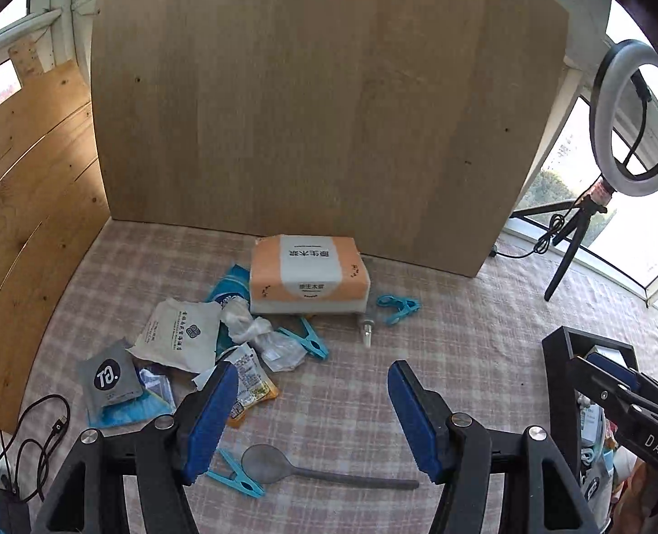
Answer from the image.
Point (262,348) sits 234 millimeters from the camera.
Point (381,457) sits 209 millimeters from the camera.
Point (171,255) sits 310 millimeters from the camera.
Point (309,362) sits 259 millimeters from the camera.
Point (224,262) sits 315 millimeters from the camera.
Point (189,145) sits 269 millimeters from the camera.
